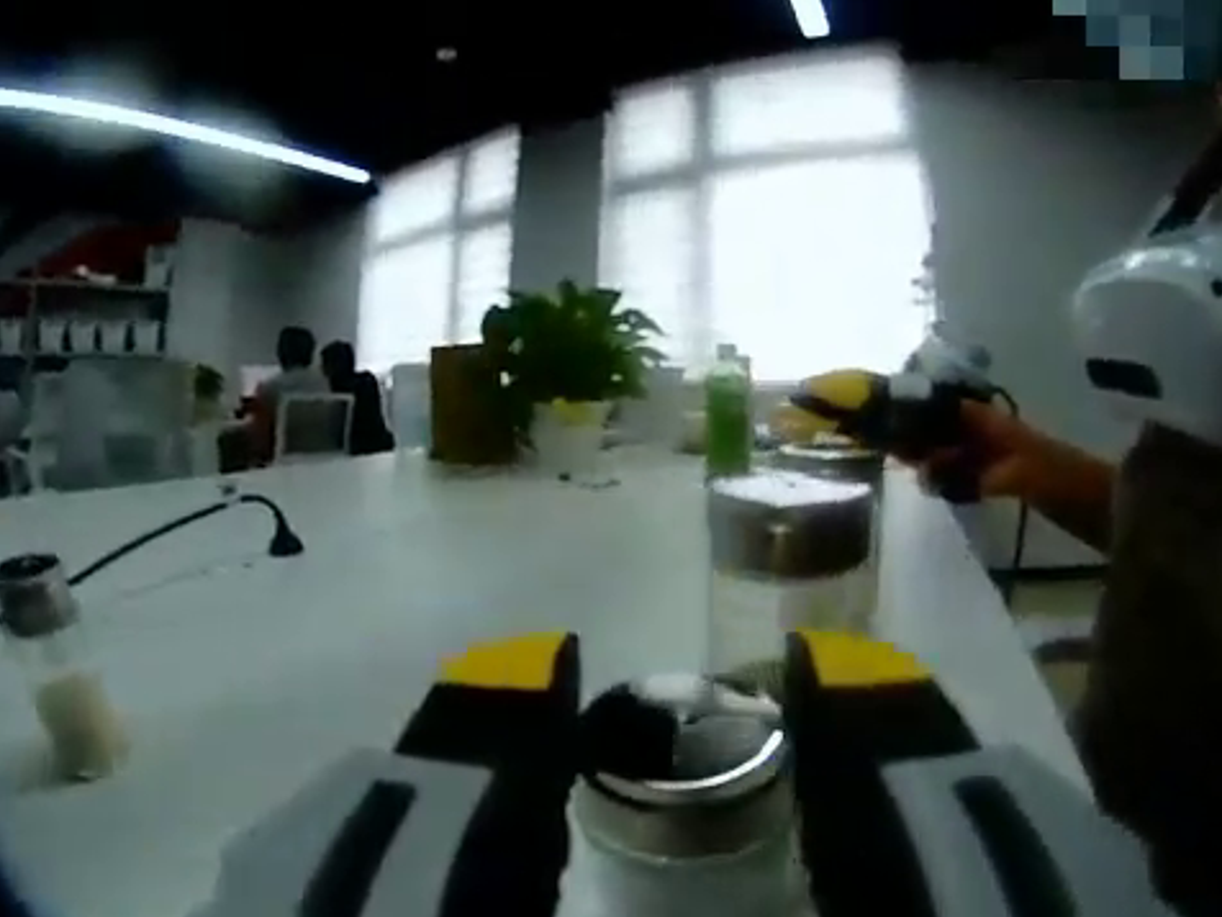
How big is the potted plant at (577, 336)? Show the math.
Actual size ≈ 32.9 cm
Edges: (511, 418), (615, 291)
Apparent size = √((615 − 511)² + (418 − 291)²) = 164 px
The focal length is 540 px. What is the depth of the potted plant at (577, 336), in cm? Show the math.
Depth = focal length × actual size ÷ apparent size = 540 × 32.9 ÷ 164 = 108.3 cm
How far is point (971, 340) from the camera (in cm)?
219.6
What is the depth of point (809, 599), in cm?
15.5
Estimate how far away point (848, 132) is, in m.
2.396
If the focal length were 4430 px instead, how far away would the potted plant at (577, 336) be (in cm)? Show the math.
Depth = focal length × actual size ÷ apparent size = 4430 × 32.9 ÷ 164 = 888.7 cm
